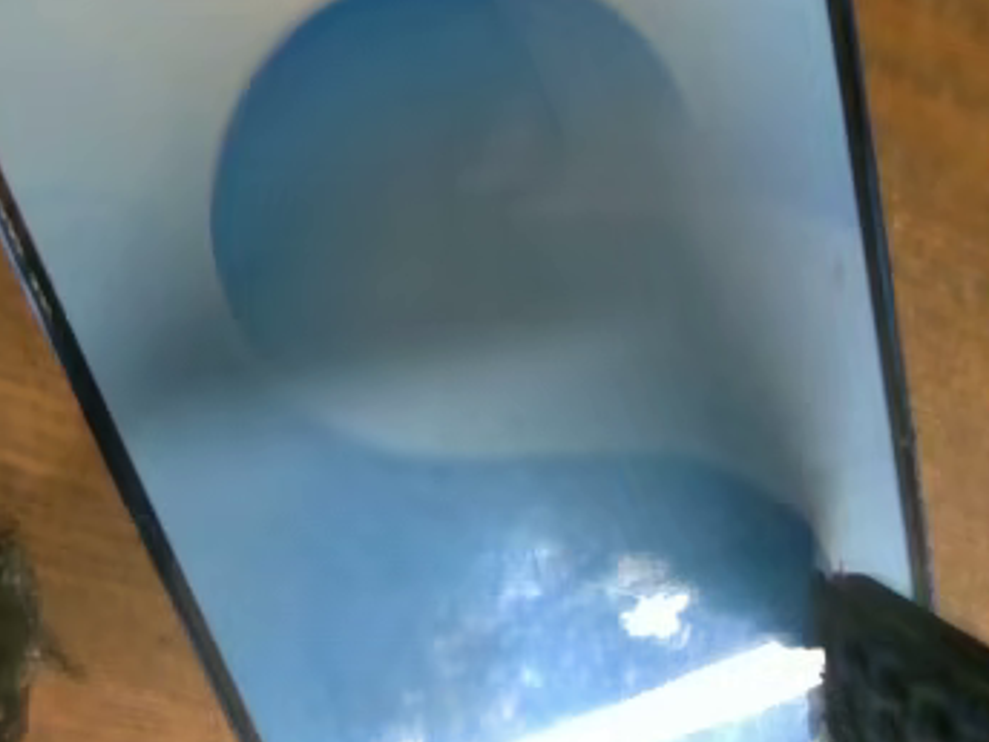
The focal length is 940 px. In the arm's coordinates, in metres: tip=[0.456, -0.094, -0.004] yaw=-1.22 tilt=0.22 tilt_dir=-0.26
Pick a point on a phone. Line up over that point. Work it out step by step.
Phone: pixel (386, 35)
Spot straight below the gripper: (420, 584)
Offset right in the image ≈ -0.003 m
Offset up in the image ≈ 0.058 m
Image right, in the arm's axes = (cos(yaw), sin(yaw)) = (cos(-1.22), sin(-1.22)) = (0.344, -0.939)
Image up, in the arm's axes = (-sin(yaw), cos(yaw)) = (0.939, 0.344)
Move = offset right * image right + offset up * image up = -0.003 * (0.344, -0.939) + 0.058 * (0.939, 0.344) = (0.053, 0.023) m
Goal = tip + move = (0.456, -0.094) + (0.053, 0.023) = (0.509, -0.071) m
Distance to move = sqrt(0.053^2 + 0.023^2) = 0.058 m
Lined up before the move (within 0.02 m)? 0.058 >= 0.02, so no
